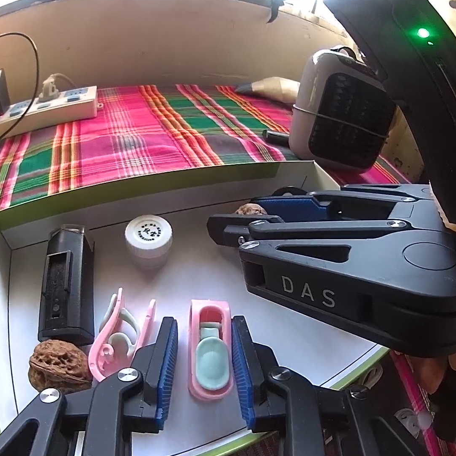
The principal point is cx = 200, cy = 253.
What is the camera-relative position of the pink clip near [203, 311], in centimetres, with the axes x forward, y left, z up?
(11.6, -0.1, -2.4)
